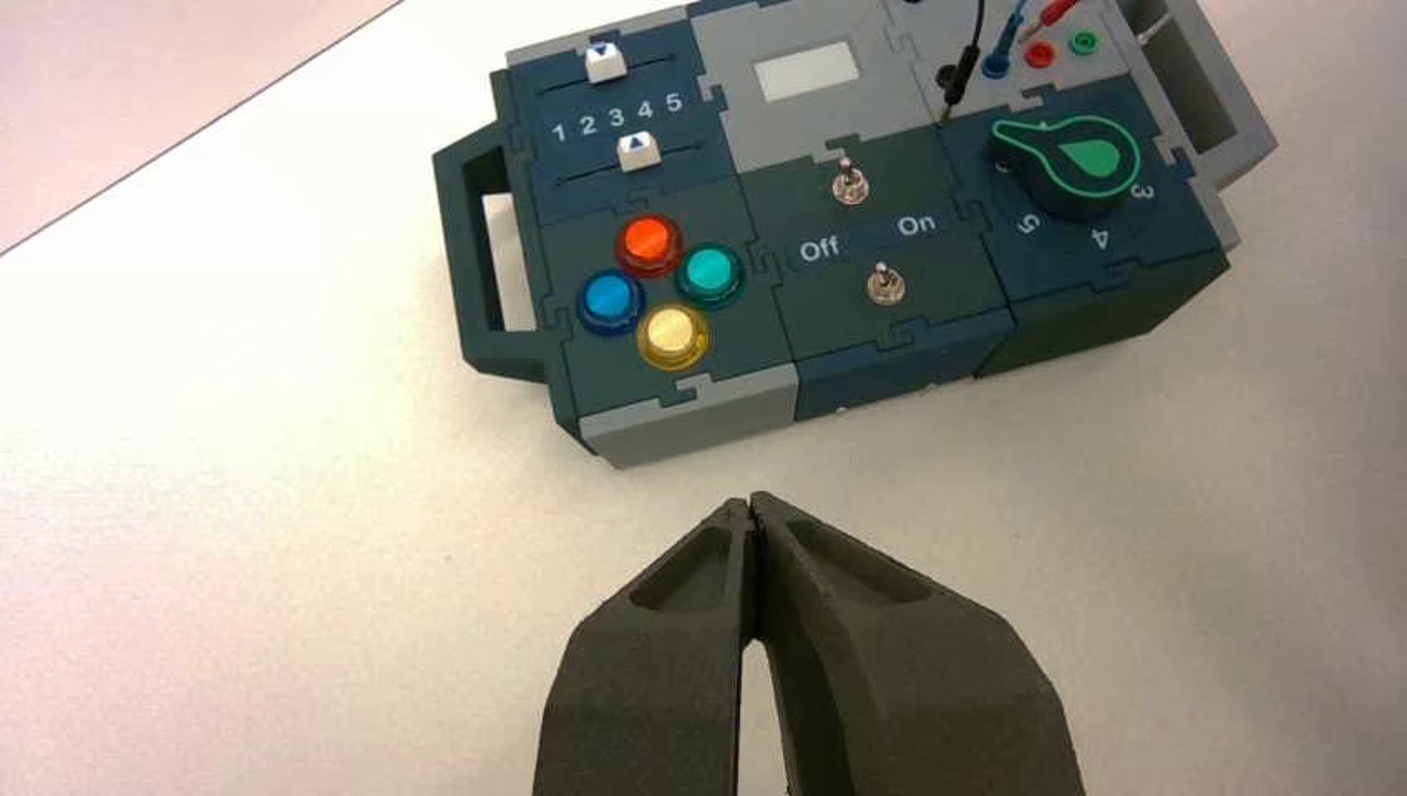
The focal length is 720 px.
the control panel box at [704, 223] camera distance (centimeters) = 34.0
